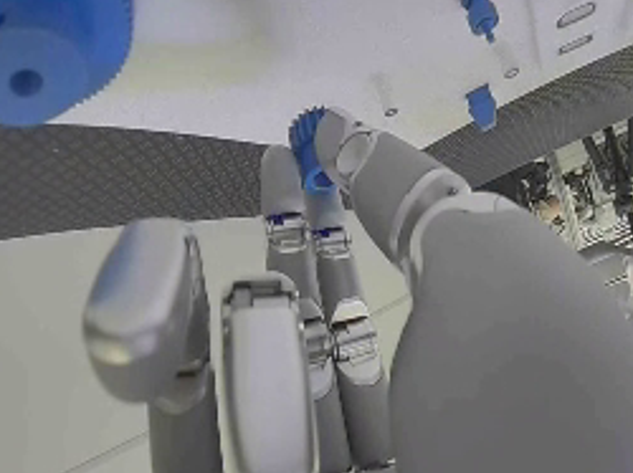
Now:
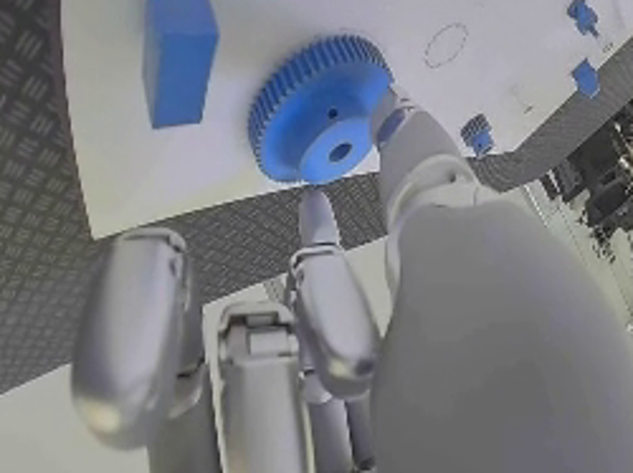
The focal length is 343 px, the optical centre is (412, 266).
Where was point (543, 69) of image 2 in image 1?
[417, 66]
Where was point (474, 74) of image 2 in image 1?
[305, 34]
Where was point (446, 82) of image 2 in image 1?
[257, 30]
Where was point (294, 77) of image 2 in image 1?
out of view
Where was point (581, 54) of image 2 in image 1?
[478, 73]
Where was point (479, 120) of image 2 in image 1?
[322, 106]
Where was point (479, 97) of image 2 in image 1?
[321, 74]
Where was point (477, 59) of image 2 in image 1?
[306, 10]
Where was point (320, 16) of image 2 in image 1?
out of view
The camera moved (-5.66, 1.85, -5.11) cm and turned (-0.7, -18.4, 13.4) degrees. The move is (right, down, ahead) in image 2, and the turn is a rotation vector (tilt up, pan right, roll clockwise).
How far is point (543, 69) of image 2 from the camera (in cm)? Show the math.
Same point in image 1: (417, 66)
Lens distortion: too large to triangulate
Depth ≈ 23.7 cm
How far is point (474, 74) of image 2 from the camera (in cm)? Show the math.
Same point in image 1: (305, 34)
Lens distortion: too large to triangulate
Depth ≈ 18.9 cm
